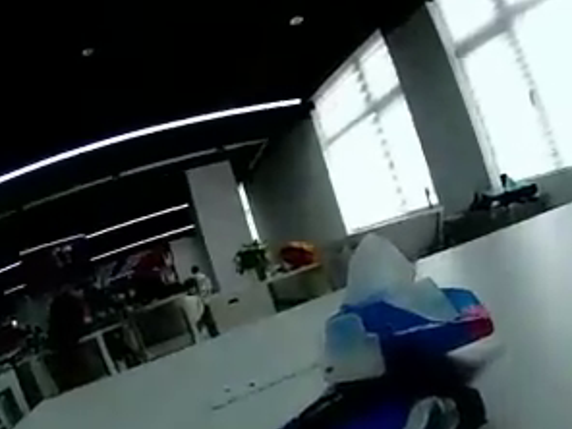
Q1. What's the distance from my viewpoint to the spot at [302, 180]?
Options: 18.3m | 9.8m | 5.3m | 34.3m
A1. 5.3m

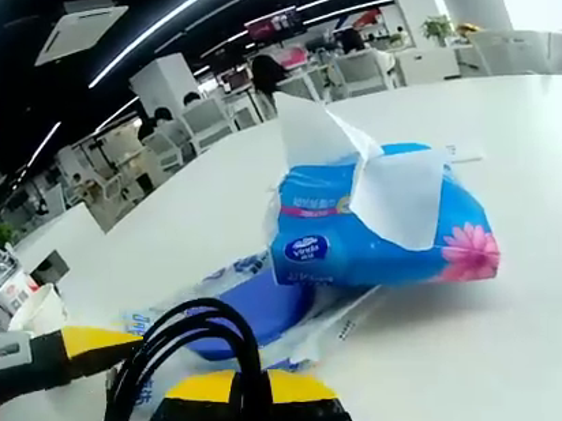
Q2. What's the distance from my viewpoint to the spot at [93, 149]?
Options: 4.3m | 7.2m
A2. 4.3m

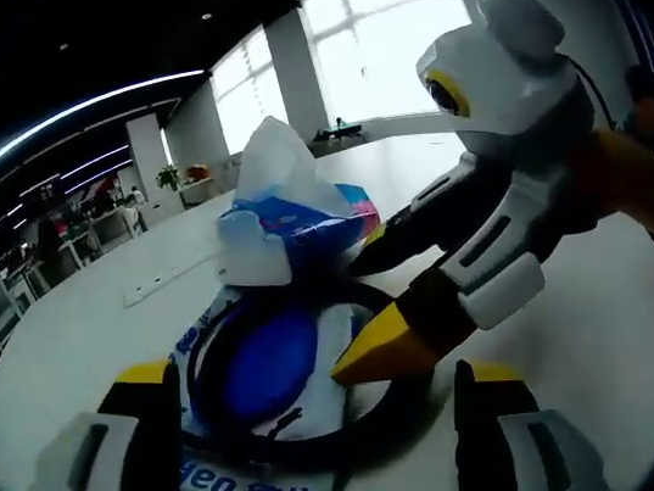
Q3. What's the distance from my viewpoint to the spot at [437, 428]?
Options: 0.1m | 0.2m
A3. 0.1m

